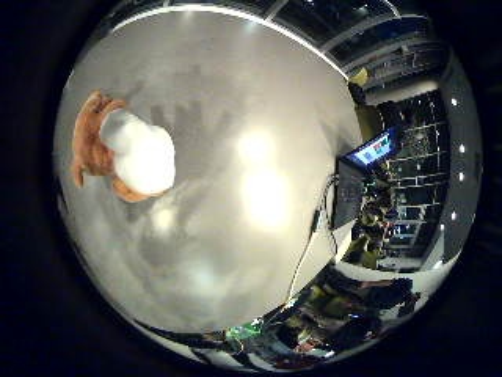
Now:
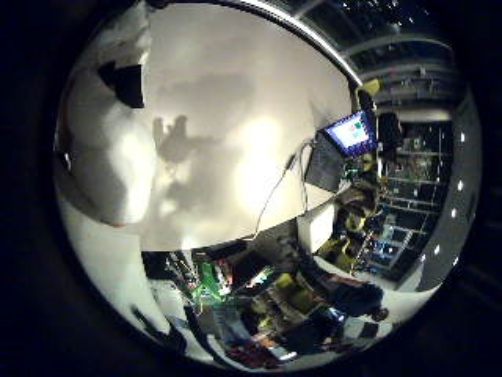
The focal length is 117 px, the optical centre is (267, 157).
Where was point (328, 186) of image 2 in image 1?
[353, 215]
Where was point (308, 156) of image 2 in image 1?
[332, 197]
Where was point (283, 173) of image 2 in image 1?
[308, 237]
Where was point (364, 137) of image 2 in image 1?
[387, 150]
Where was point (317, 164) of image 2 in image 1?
[342, 200]
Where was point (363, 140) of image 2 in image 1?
[385, 153]
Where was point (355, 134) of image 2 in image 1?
[378, 151]
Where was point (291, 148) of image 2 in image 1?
[312, 201]
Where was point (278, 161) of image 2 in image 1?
[300, 227]
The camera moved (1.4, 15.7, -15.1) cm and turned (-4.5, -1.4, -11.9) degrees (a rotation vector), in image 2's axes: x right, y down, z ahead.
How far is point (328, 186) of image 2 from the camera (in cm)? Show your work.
Match in image 1: (353, 215)
Lens distortion: too large to triangulate
Depth by eye ≈ 60.2 cm
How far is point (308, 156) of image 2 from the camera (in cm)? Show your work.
Match in image 1: (332, 197)
Lens distortion: too large to triangulate
Depth by eye ≈ 51.3 cm
